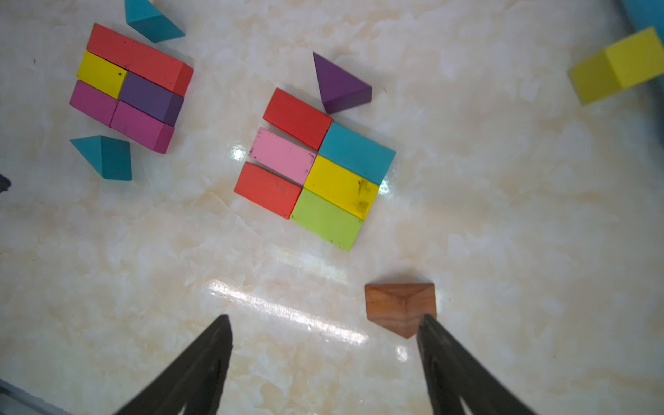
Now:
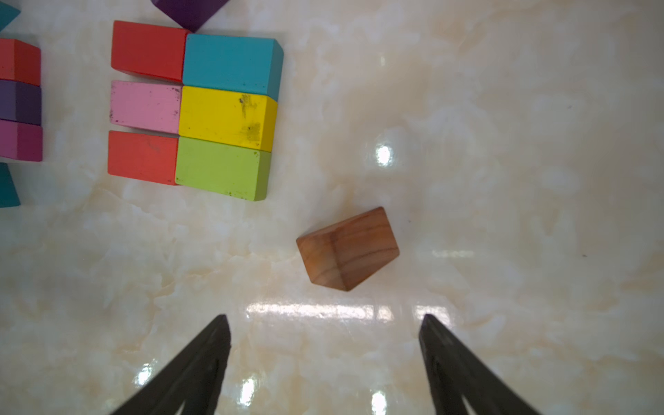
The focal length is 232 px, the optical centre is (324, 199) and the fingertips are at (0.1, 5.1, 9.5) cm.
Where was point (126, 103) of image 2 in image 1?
[267, 148]
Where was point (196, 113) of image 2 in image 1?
[322, 178]
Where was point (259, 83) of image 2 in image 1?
[377, 176]
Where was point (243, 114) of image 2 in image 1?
[358, 192]
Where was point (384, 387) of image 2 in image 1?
[400, 407]
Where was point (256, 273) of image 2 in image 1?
[326, 298]
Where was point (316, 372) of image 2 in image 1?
[352, 383]
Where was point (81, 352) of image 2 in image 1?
[149, 313]
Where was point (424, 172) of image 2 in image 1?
[468, 270]
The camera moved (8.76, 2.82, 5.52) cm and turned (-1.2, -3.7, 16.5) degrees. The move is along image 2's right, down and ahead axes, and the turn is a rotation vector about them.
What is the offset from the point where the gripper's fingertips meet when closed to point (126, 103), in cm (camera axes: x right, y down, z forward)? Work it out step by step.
Match in image 1: (267, 148)
Lens distortion: small
With the camera's turn undone = (267, 148) rotated by (1.2, 3.7, -16.5) degrees = (270, 160)
Shift in x = 270 - 126 = 144 px
Pixels from centre = 270 - 324 = -54 px
Depth = (focal length * move right - pixels from centre * move ahead) / shift = (232 * 8.76 - (-54) * 5.52) / 144 = (2032.32 - (-298.08)) / 144 = 2330.4 / 144 = 16.2 cm
Right of the camera: about -13.8 cm
Down from the camera: about -6.2 cm
Offset = (right, down, depth) - fingertips = (-13.8, -6.2, 16.2) - (0.1, 5.1, 9.5) = (-13.9, -11.3, 6.7) cm
If I closed now, would that point be between the fingertips? no
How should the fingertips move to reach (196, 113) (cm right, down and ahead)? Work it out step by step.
Match in image 1: (322, 178)
Lens distortion: small
With the camera's turn undone = (322, 178) rotated by (1.2, 3.7, -16.5) degrees = (330, 172)
Shift in x = 330 - 196 = 134 px
Pixels from centre = 330 - 324 = 6 px
Depth = (focal length * move right - pixels from centre * move ahead) / shift = (232 * 8.76 - 6 * 5.52) / 134 = (2032.32 - 33.12) / 134 = 1999.2 / 134 = 14.9 cm
Right of the camera: about -8.2 cm
Down from the camera: about -5.1 cm
Offset = (right, down, depth) - fingertips = (-8.2, -5.1, 14.9) - (0.1, 5.1, 9.5) = (-8.3, -10.2, 5.4) cm
If I closed now, would that point be between the fingertips? no
